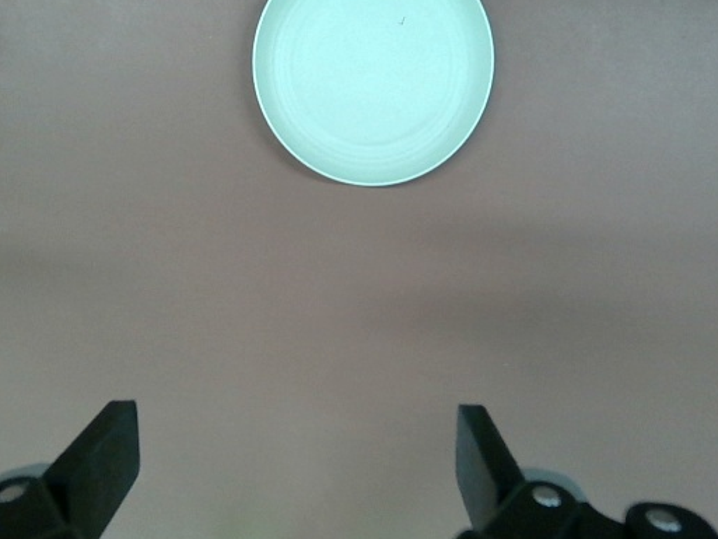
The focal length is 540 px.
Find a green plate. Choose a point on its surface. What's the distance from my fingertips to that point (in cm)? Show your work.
Where the fingertips would meet: at (302, 416), depth ≈ 16.4 cm
Green plate: at (372, 42), depth ≈ 51.8 cm
Ahead = object depth - fingertip depth = 51.8 - 16.4 = 35.4 cm
Right of the fingertips ≈ 4.4 cm
Down from the fingertips ≈ -22.9 cm
Distance = √(ahead² + right² + down²) = √(35.4² + 4.4² + (-22.9)²) = 42.4 cm
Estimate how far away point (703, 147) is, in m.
0.554
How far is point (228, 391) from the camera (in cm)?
60.4
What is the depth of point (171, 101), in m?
0.531
